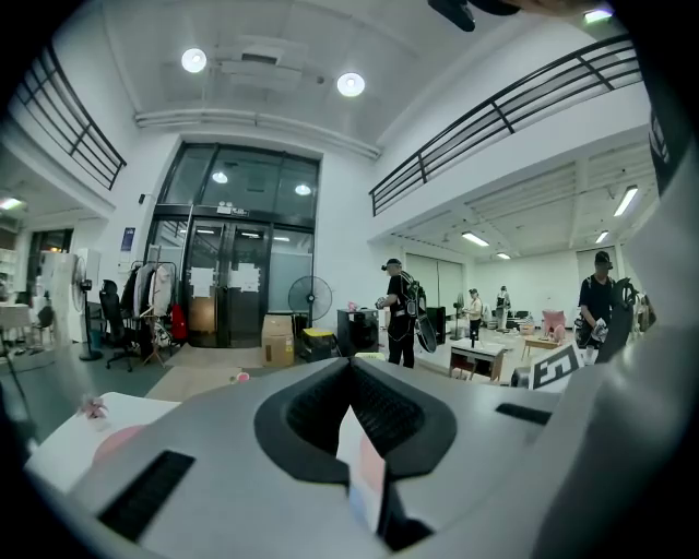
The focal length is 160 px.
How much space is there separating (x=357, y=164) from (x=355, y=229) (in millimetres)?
2142

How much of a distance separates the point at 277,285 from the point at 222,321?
142.7cm

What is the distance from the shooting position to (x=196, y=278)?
271.6 centimetres

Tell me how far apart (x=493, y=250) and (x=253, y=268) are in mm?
7754

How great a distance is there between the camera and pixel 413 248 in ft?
16.306

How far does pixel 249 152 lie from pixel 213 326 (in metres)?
4.386

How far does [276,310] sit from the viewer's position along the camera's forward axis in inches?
135.09

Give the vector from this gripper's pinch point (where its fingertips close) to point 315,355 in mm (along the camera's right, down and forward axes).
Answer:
(-566, 1256, 2429)

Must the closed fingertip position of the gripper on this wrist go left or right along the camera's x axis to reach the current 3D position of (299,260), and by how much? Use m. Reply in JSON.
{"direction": "left", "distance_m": 1.153}

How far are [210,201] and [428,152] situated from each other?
4856mm

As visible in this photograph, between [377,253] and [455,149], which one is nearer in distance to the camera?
[455,149]

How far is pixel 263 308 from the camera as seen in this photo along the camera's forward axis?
3.289m

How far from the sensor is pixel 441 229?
3.833 m

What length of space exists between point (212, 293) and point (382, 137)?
18.932ft

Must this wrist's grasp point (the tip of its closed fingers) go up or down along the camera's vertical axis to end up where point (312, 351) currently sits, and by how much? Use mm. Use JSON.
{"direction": "down", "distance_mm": 1173}

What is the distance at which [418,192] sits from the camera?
8.965 ft

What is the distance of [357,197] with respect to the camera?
13.937 feet

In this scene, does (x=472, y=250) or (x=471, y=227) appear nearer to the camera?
(x=471, y=227)

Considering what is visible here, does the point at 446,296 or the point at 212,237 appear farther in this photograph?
the point at 446,296

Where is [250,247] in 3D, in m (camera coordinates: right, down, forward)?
(-2.140, -0.626, 3.271)

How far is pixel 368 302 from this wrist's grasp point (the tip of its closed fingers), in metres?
4.081

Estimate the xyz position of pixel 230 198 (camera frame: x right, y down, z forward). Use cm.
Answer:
(-276.1, -182.6, 318.5)

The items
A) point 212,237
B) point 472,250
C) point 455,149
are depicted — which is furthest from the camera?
point 472,250

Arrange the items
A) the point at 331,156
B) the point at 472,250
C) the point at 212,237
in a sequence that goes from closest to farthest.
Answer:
the point at 212,237 < the point at 331,156 < the point at 472,250

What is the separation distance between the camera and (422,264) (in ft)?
17.268

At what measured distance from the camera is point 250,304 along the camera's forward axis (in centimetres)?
318.4

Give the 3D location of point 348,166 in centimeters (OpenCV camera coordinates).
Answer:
(-0.2, -312.6, 421.5)
